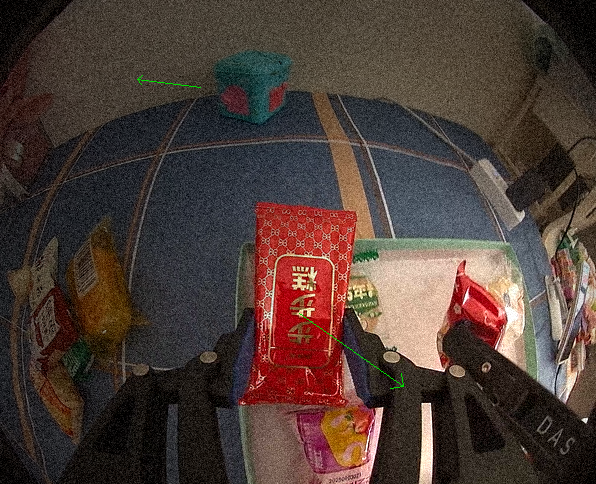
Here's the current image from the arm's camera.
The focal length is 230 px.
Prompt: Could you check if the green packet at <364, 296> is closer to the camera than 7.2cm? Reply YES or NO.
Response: NO

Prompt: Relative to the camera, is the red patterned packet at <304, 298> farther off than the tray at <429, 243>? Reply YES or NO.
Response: NO

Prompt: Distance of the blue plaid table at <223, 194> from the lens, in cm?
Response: 19.7cm

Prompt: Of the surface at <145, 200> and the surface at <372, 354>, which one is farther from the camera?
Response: the surface at <145, 200>

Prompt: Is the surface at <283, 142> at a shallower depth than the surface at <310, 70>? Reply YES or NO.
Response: YES

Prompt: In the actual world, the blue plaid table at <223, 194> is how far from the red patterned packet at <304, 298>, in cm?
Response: 13.3cm

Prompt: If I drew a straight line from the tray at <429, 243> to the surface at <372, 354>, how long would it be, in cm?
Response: 13.0cm

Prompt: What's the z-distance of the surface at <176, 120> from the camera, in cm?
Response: 25.0cm

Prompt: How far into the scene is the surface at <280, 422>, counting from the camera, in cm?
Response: 12.4cm

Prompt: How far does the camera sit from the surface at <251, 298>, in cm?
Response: 15.1cm

